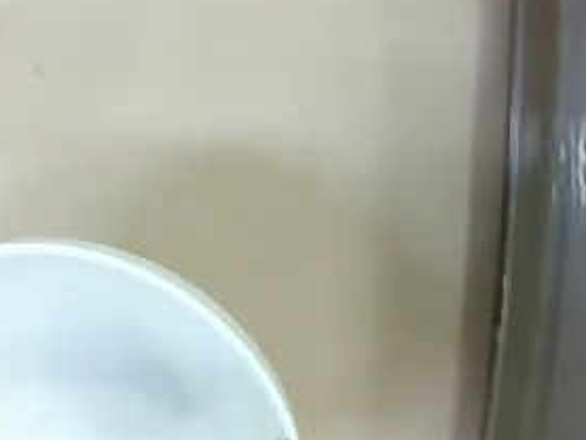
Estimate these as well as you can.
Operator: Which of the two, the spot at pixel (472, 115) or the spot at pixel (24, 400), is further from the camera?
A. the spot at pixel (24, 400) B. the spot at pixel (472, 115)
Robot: B
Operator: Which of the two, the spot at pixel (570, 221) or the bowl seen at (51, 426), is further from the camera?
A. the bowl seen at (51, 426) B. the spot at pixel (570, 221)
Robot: B
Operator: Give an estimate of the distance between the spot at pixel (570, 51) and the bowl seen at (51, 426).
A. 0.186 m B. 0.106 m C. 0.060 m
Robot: A
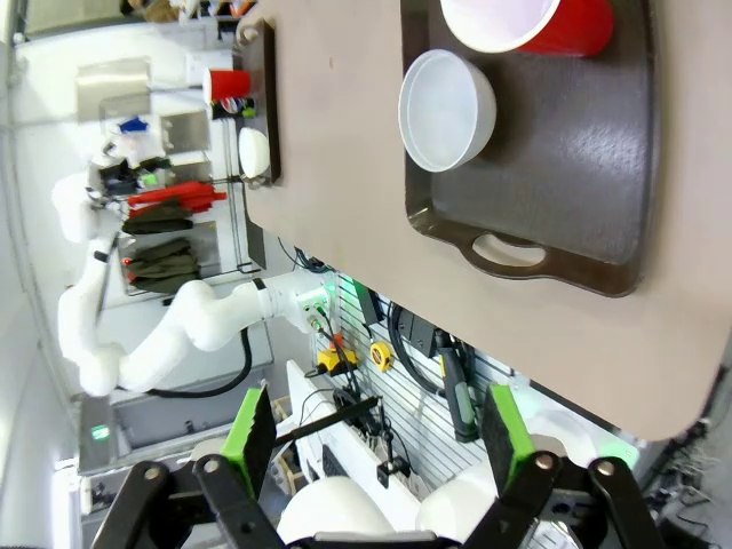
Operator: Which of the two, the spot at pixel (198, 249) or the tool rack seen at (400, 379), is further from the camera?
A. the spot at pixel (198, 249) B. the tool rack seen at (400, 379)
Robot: A
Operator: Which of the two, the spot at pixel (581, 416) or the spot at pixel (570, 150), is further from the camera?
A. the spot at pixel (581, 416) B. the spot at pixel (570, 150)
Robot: A
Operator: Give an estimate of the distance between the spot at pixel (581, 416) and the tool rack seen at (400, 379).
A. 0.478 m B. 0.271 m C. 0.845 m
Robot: A
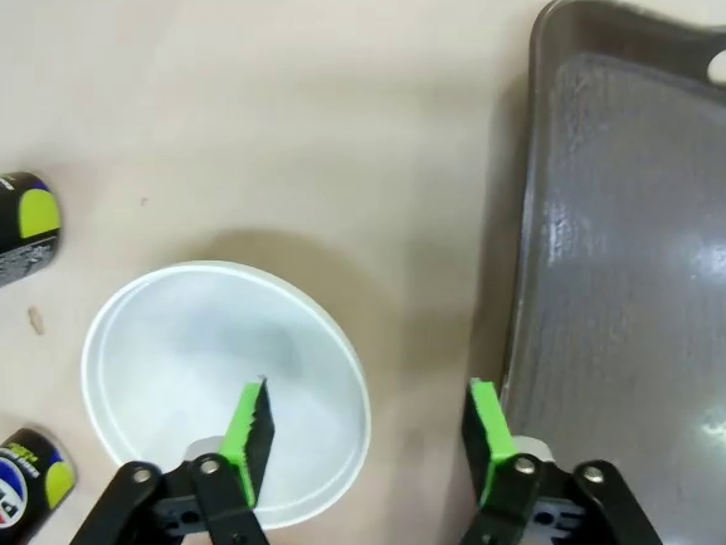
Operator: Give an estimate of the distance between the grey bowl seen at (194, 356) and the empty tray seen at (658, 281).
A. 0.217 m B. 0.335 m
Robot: A
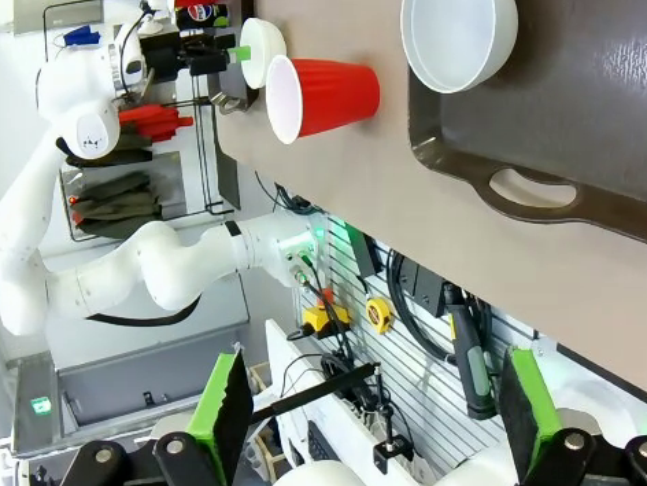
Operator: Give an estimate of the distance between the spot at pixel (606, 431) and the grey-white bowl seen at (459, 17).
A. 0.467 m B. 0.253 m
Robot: A
